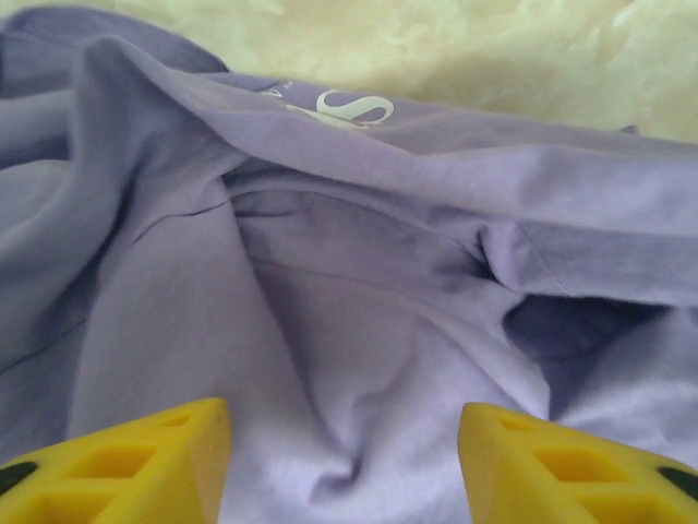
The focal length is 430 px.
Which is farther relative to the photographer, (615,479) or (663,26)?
(663,26)

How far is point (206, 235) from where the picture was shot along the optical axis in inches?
5.36

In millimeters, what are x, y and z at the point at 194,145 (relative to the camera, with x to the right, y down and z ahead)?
(-51, -41, 147)

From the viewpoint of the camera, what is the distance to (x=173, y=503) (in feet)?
0.22

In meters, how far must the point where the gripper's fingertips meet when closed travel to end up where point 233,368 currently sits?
0.04

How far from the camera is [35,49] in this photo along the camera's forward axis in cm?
20.7

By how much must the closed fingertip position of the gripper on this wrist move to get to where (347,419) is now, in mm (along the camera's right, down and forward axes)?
(1, 14, 39)

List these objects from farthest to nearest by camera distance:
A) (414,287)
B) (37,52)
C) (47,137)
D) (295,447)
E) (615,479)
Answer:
(37,52)
(47,137)
(414,287)
(295,447)
(615,479)

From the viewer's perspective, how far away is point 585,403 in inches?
5.24

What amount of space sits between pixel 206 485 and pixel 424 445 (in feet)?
0.24

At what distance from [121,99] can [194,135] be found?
2.5 centimetres

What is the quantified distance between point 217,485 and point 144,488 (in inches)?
1.26

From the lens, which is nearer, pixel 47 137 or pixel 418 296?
pixel 418 296

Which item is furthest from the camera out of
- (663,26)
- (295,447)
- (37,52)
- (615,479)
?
(663,26)

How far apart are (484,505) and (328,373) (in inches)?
2.58

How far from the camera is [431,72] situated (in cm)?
22.0

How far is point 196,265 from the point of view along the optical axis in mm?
133

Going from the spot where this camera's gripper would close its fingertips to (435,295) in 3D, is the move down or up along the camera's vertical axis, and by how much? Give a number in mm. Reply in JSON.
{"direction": "up", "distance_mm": 24}

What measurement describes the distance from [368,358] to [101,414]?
79 millimetres

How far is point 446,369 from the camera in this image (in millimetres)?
135

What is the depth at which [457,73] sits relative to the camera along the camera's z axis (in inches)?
8.68

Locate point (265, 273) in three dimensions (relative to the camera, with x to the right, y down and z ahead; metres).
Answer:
(-0.026, 0.003, 0.146)

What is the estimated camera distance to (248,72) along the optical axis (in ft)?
0.70

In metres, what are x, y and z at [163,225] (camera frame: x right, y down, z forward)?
(-0.058, -0.013, 0.140)

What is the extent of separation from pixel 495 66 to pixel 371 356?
0.17 m

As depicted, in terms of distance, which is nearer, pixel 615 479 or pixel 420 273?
pixel 615 479

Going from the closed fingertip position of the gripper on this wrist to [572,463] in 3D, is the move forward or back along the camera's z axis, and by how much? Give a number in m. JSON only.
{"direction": "back", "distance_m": 0.022}
